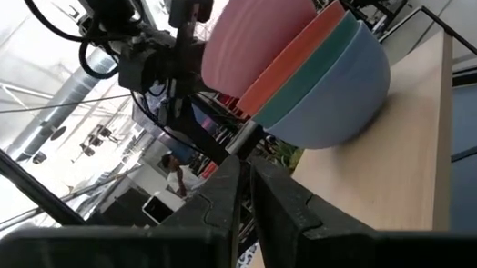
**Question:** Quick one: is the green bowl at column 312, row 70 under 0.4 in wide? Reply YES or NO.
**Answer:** NO

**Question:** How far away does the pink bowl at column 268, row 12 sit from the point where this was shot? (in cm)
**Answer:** Around 27.3 cm.

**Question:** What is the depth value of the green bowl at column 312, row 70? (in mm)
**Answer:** Close to 260 mm.

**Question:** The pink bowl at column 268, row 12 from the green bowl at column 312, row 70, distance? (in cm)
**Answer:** Somewhere around 6.9 cm.

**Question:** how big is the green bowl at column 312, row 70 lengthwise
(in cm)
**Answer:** About 13.2 cm, I think.

